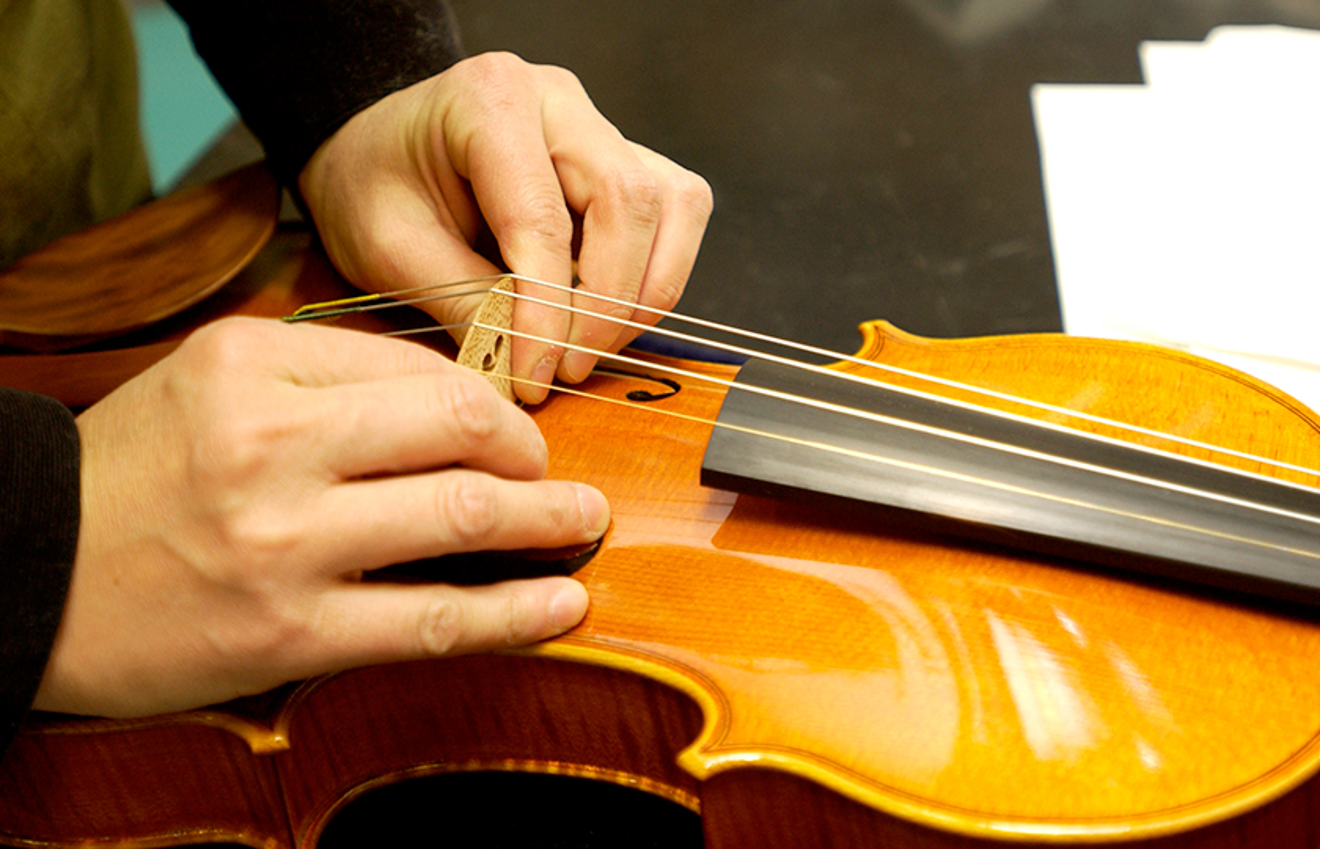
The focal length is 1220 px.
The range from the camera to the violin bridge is 14.5 in.
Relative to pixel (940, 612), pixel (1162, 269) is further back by 9.0 in.
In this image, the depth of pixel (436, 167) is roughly 16.0 in.
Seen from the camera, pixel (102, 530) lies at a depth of 11.9 in.
